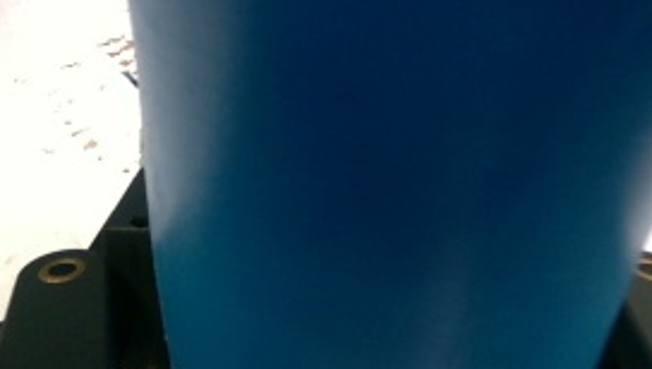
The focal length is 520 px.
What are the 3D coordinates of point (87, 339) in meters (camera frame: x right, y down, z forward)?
(-0.029, 0.019, 0.062)

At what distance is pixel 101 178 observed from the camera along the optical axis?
7.28 inches

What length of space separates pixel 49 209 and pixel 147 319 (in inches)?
4.50

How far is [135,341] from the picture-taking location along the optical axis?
0.268 feet

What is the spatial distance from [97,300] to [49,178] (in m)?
0.136

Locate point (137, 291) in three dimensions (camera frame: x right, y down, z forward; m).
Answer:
(-0.030, 0.017, 0.080)

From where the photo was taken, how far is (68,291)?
0.069m

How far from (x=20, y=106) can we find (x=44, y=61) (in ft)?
0.122

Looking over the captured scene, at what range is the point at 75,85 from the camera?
0.225m

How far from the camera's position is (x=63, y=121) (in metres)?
0.206

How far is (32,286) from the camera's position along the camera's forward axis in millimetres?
69

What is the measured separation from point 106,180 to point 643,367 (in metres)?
0.168

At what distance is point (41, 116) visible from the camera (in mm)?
208

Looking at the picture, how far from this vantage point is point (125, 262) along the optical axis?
0.260 feet

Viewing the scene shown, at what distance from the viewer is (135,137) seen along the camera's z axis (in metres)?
0.203

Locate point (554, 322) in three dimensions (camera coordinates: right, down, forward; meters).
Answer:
(0.023, 0.014, 0.058)
